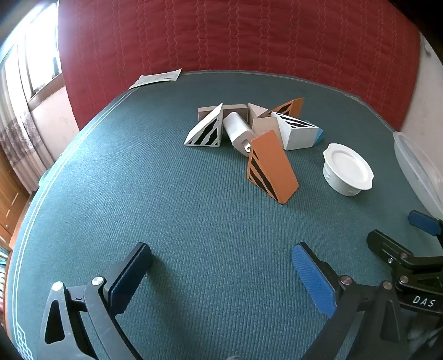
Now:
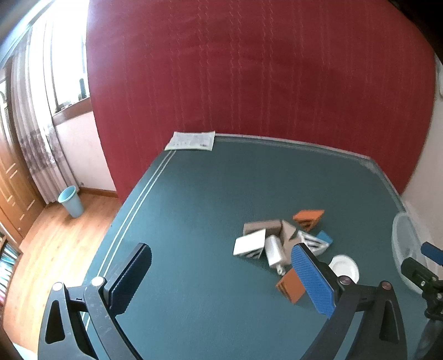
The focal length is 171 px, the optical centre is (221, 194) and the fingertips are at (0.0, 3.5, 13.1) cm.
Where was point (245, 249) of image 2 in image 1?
[197, 130]
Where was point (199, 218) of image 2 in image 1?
[150, 122]
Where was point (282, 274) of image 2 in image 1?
[251, 148]
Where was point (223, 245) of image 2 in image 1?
[173, 138]
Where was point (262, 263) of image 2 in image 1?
[224, 151]
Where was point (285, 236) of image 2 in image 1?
[253, 115]
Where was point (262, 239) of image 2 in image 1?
[218, 111]
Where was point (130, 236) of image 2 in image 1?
[74, 157]
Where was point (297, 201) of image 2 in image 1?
[271, 104]
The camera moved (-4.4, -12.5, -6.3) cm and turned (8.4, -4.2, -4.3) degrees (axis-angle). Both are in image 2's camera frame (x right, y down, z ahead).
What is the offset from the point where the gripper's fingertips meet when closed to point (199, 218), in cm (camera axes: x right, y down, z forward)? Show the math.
In image 1: (150, 122)
Lens distortion: too large to triangulate
Estimated depth ≈ 31.0 cm
Right of the camera = (x - centre x) × depth / focal length = (199 - 221) × 31.0 / 171 = -4.0 cm
Down from the camera = (y - centre y) × depth / focal length = (218 - 194) × 31.0 / 171 = 4.4 cm
Offset = (right, down, depth) - fingertips = (-4.0, 4.4, 31.0) - (0.0, 3.5, 13.1) = (-4.0, 0.9, 17.9) cm
Is that point where the fingertips would close? no
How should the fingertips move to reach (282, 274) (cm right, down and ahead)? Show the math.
In image 1: (251, 148)
Lens distortion: too large to triangulate
Estimated depth ≈ 21.9 cm
Right of the camera ≈ 8.8 cm
Down from the camera ≈ 11.7 cm
Offset = (right, down, depth) - fingertips = (8.8, 11.7, 21.9) - (0.0, 3.5, 13.1) = (8.8, 8.2, 8.8) cm
Is that point where the fingertips would close? no
